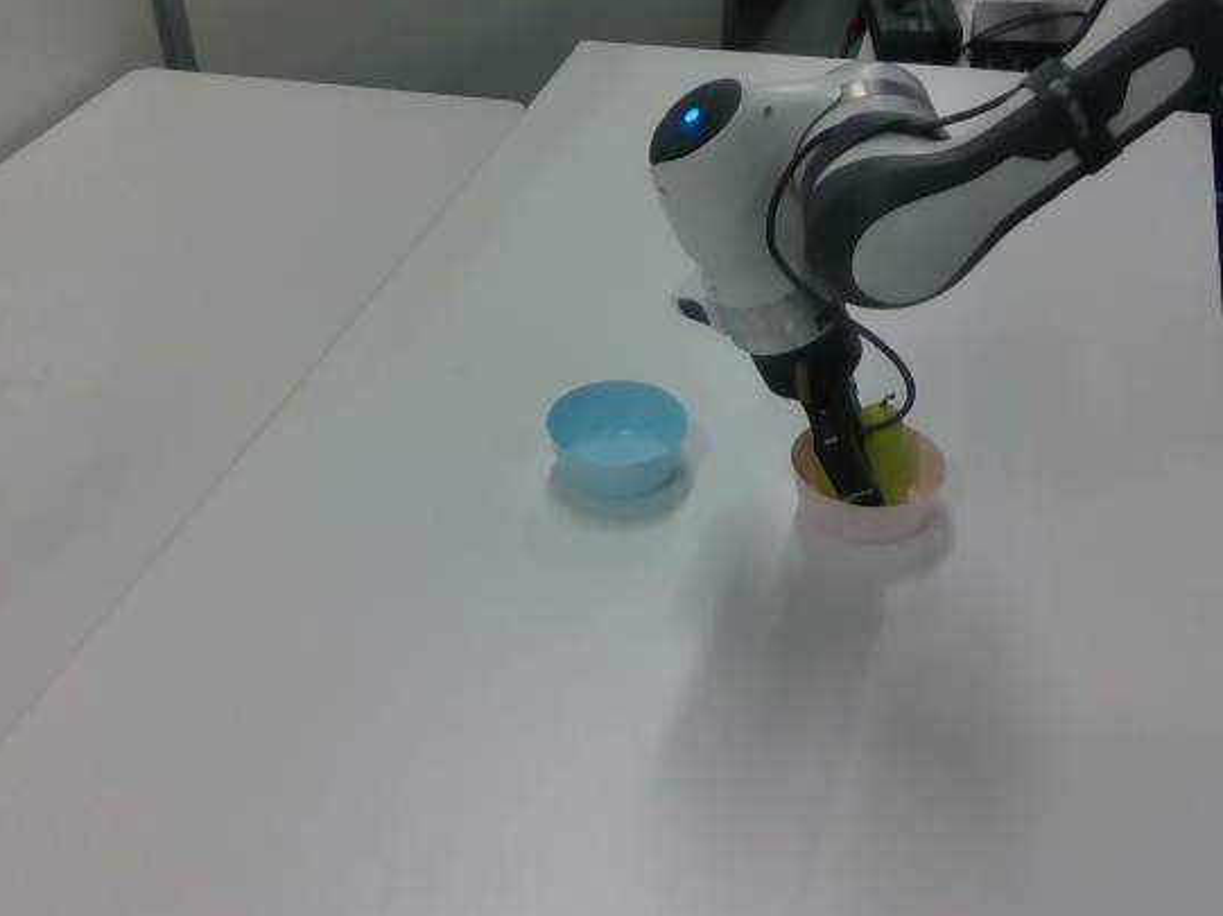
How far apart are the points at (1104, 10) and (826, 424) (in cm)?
33.4
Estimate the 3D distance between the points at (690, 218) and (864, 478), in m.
0.244
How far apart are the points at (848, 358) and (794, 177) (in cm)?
15.7
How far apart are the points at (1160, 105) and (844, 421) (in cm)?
31.1
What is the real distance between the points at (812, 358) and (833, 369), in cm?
2.1
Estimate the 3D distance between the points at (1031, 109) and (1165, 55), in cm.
7.2
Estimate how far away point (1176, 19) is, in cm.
72.9
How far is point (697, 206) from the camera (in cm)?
86.4
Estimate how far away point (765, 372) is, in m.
0.976
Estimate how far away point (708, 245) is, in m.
0.884
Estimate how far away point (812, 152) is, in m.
0.838
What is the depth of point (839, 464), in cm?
97.6
